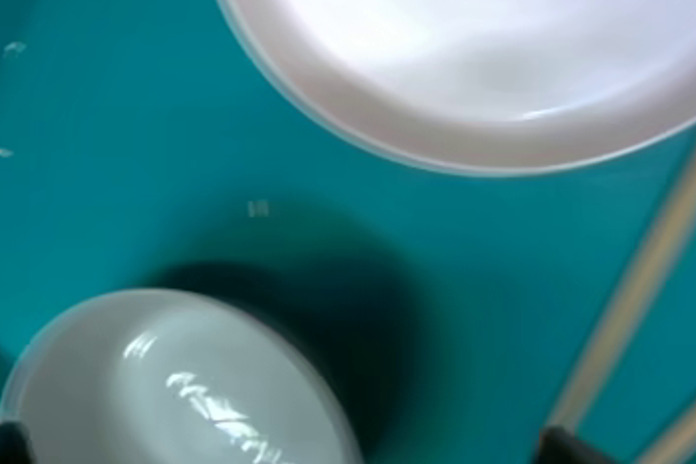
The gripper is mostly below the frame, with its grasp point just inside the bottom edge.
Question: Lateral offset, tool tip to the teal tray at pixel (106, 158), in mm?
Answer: 67 mm to the left or so.

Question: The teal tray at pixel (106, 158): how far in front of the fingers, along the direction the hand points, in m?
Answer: 0.162 m ahead.

